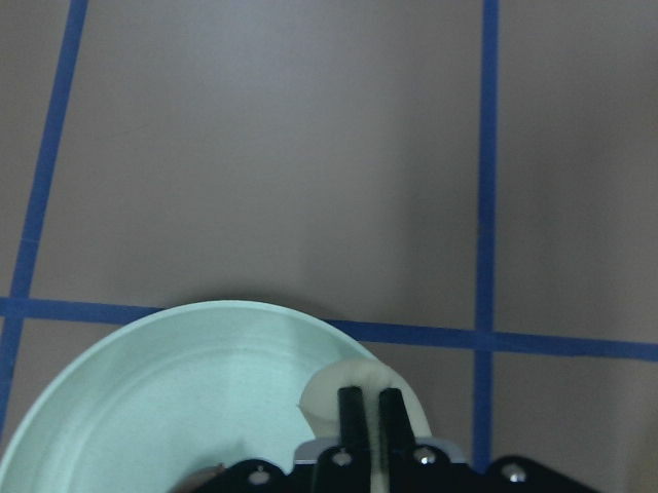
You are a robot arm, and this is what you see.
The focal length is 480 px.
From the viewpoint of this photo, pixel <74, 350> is 23.6 centimetres away.
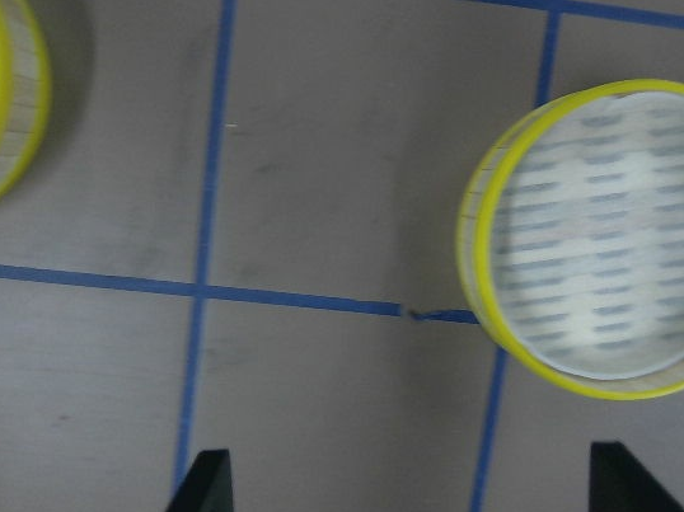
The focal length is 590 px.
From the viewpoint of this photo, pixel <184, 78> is 42.7 centimetres away.
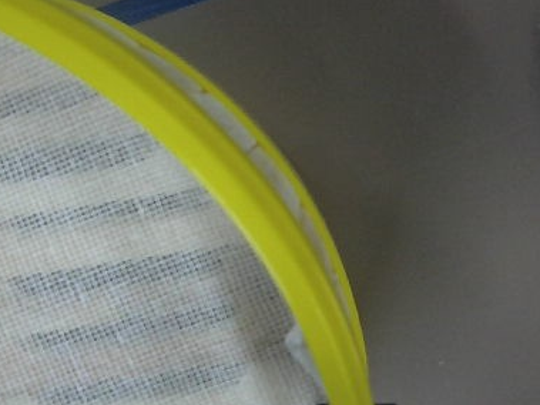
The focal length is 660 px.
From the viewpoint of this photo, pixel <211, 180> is 11.2 centimetres away.
